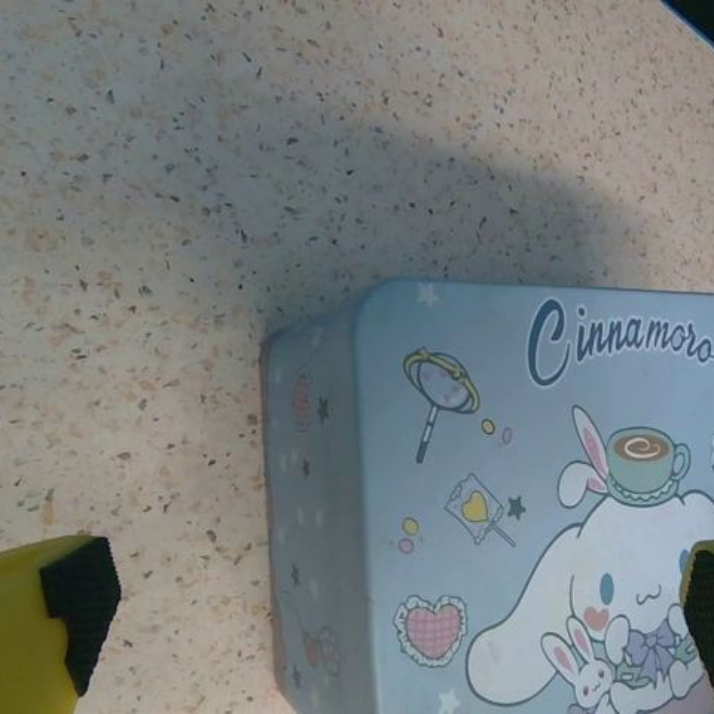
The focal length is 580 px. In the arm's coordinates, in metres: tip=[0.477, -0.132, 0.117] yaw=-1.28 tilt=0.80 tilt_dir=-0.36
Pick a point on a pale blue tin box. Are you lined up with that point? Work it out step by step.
Pale blue tin box: at (503, 461)
Going straight down, the gripper lands at: (221, 503)
Error right in the image ≈ 0.049 m
Error up in the image ≈ 0.014 m
Image right, in the arm's axes = (cos(yaw), sin(yaw)) = (cos(-1.28), sin(-1.28)) = (0.287, -0.958)
Image up, in the arm's axes = (-sin(yaw), cos(yaw)) = (0.958, 0.287)
Move = error right · image right + error up · image up = 0.049 · (0.287, -0.958) + 0.014 · (0.958, 0.287) = (0.027, -0.043) m
Target = tip + move = (0.477, -0.132) + (0.027, -0.043) = (0.504, -0.175) m
Distance to move = √(0.027² + (-0.043)²) = 0.051 m
Lined up (within 0.02 m)? 0.051 ≥ 0.02, so no
